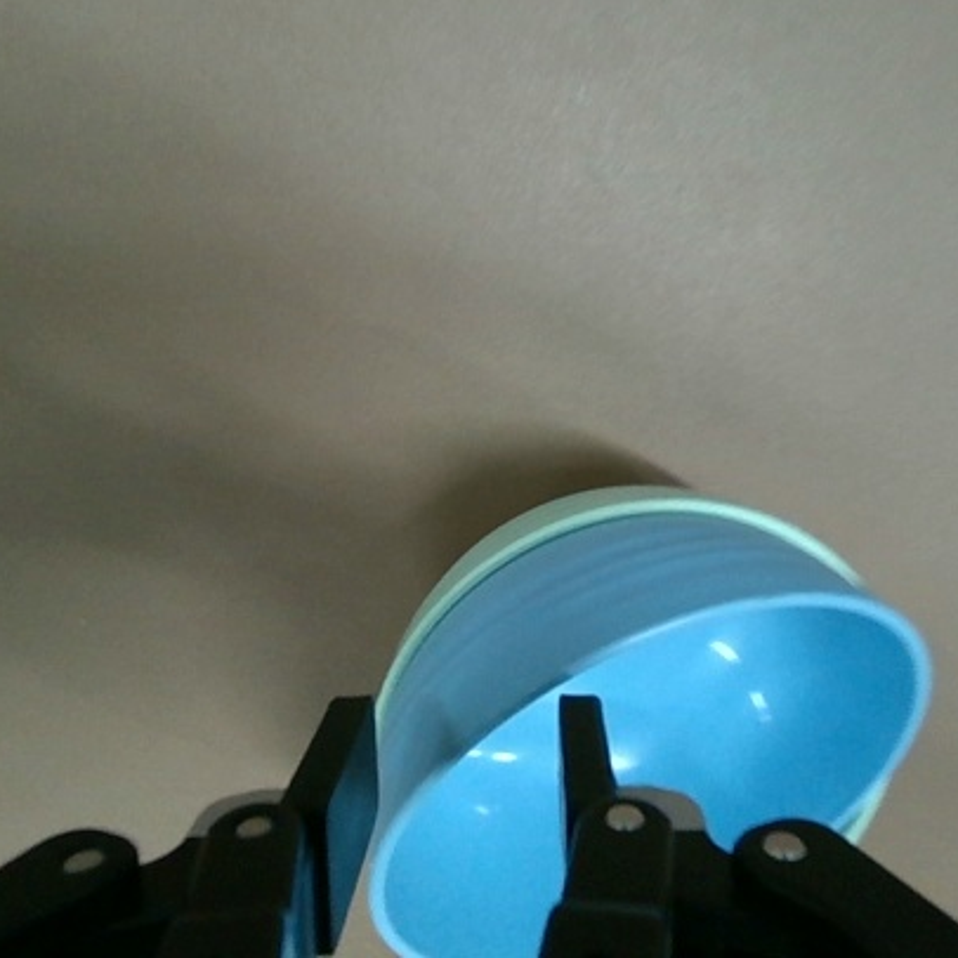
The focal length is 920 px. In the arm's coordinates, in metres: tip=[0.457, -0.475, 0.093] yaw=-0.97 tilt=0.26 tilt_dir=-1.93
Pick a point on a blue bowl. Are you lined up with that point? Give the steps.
Blue bowl: pixel (765, 692)
Spot straight below the gripper: (461, 712)
Gap right in the picture: about 0.084 m
Gap up in the picture: about -0.038 m, after correcting for the viewing angle (in raw pixels, the point is above the landing spot)
Picture right, in the arm's axes = (cos(yaw), sin(yaw)) = (cos(-0.97), sin(-0.97)) = (0.565, -0.825)
Picture up, in the arm's axes = (-sin(yaw), cos(yaw)) = (0.825, 0.565)
Move = gap right * picture right + gap up * picture up = 0.084 * (0.565, -0.825) + (-0.038) * (0.825, 0.565) = (0.016, -0.091) m
Goal = tip + move = (0.457, -0.475) + (0.016, -0.091) = (0.473, -0.566) m
Length of the move = sqrt(0.016^2 + (-0.091)^2) = 0.092 m
Lined up (within 0.02 m)? 0.092 >= 0.02, so no
